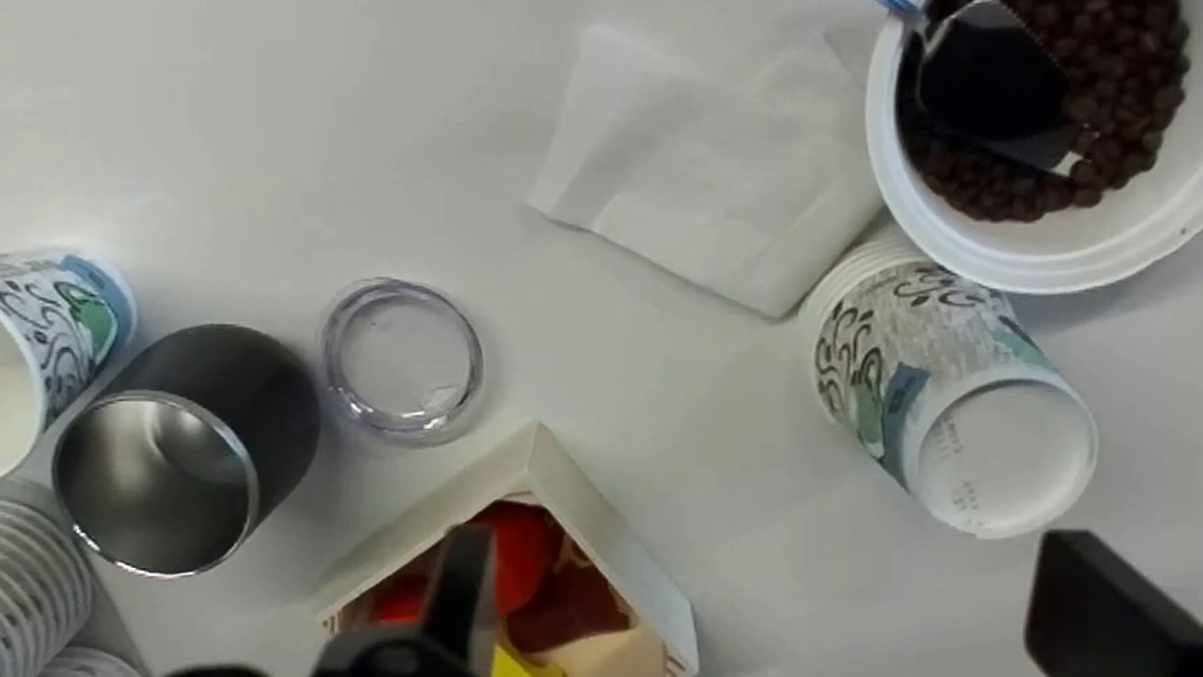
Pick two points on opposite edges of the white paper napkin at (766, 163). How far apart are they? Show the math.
Actual size ≈ 14.2 cm
Edge pixels: (573, 77), (876, 212)
Size in the image = √((876 − 573)² + (212 − 77)²) = 332 px
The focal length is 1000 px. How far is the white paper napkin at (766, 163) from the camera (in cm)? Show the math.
Depth = focal length × actual size ÷ size in the image = 1000 × 14.2 ÷ 332 = 42.8 cm
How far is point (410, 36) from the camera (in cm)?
43.0
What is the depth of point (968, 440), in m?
0.331
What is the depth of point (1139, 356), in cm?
46.5
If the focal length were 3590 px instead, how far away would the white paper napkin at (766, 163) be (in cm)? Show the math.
Depth = focal length × actual size ÷ size in the image = 3590 × 14.2 ÷ 332 = 153.5 cm
